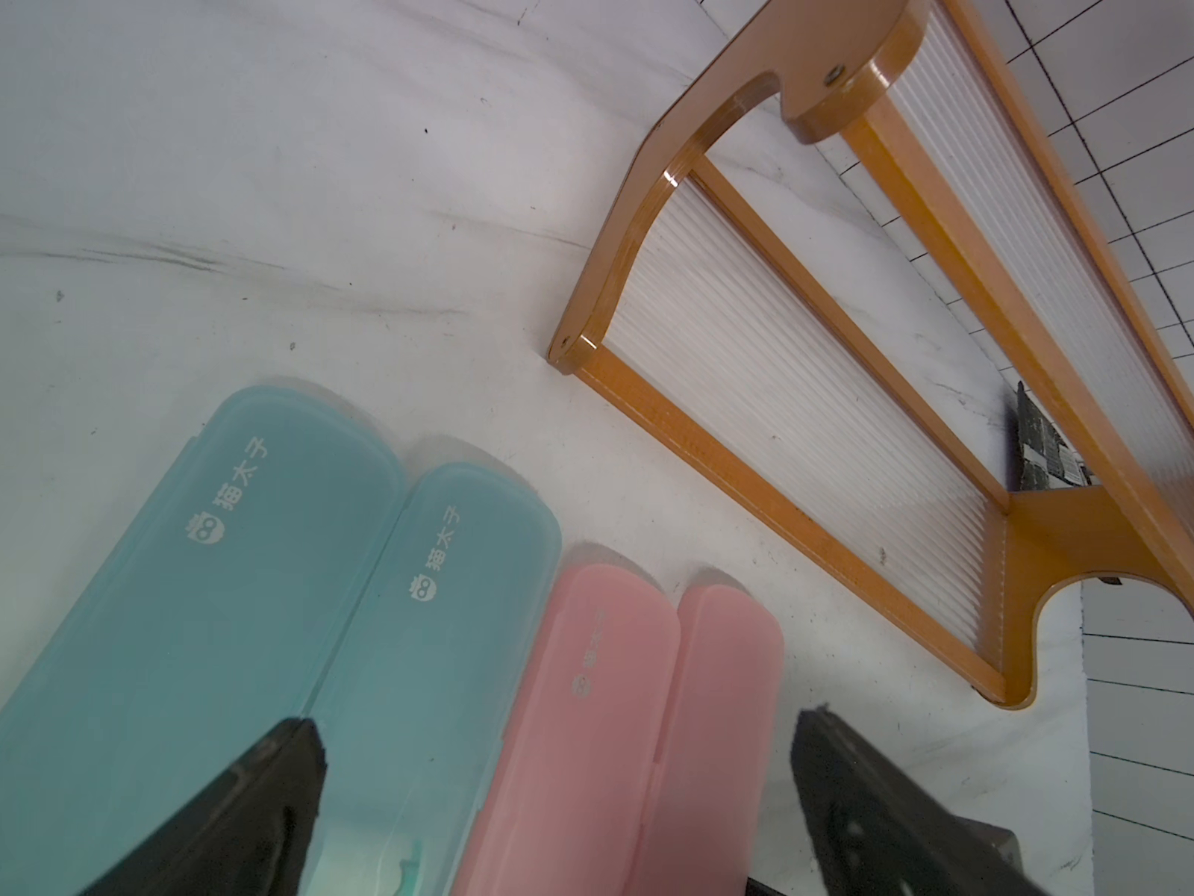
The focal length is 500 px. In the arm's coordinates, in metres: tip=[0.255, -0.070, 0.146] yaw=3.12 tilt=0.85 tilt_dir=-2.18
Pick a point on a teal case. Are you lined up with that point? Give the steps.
Teal case: pixel (421, 682)
Going straight down, the gripper lands at: (378, 647)
Error right in the picture ≈ 0.017 m
Error up in the picture ≈ -0.014 m
Picture right, in the arm's axes = (cos(yaw), sin(yaw)) = (cos(3.12), sin(3.12)) = (-1.000, 0.022)
Picture up, in the arm's axes = (-sin(yaw), cos(yaw)) = (-0.022, -1.000)
Move = error right × picture right + error up × picture up = 0.017 × (-1.000, 0.022) + (-0.014) × (-0.022, -1.000) = (-0.017, 0.014) m
New position = tip + move = (0.255, -0.070) + (-0.017, 0.014) = (0.238, -0.056) m
Distance to move = √((-0.017)² + 0.014²) = 0.022 m
Lined up (within 0.02 m)? 0.022 ≥ 0.02, so no
